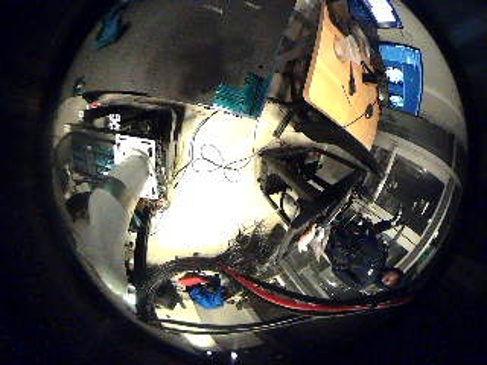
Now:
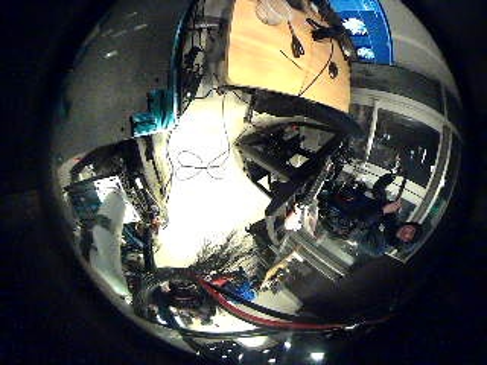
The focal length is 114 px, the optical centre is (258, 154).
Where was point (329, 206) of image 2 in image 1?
[336, 235]
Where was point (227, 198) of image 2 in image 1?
[232, 203]
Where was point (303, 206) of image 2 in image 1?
[320, 227]
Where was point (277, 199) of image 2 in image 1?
[306, 214]
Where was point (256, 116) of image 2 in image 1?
[286, 133]
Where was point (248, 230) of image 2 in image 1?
[238, 240]
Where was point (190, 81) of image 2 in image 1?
hidden
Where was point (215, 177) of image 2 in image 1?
[229, 178]
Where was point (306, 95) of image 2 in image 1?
[348, 128]
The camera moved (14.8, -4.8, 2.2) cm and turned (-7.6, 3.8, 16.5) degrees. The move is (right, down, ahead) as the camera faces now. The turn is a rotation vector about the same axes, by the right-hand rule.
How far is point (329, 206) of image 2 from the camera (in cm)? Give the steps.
Match in image 1: (336, 235)
Lens distortion: too large to triangulate
Estimated depth ≈ 72.4 cm
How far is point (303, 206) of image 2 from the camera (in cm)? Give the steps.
Match in image 1: (320, 227)
Lens distortion: too large to triangulate
Estimated depth ≈ 52.8 cm
